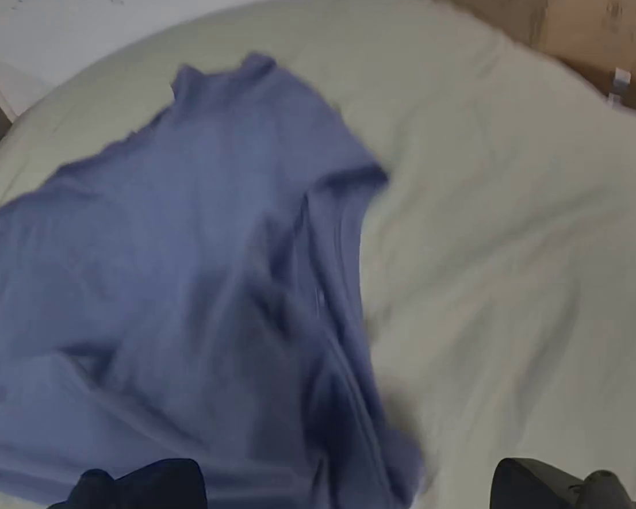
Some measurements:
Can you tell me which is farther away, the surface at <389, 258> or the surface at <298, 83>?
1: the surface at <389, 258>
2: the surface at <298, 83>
2
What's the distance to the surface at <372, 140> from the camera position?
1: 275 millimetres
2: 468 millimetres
1
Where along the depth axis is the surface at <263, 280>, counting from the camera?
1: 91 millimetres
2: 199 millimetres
2
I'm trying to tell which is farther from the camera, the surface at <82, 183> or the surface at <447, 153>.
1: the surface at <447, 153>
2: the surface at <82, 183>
2
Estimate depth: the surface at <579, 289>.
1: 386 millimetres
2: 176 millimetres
2
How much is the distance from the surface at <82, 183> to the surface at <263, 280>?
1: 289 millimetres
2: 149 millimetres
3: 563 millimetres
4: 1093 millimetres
1
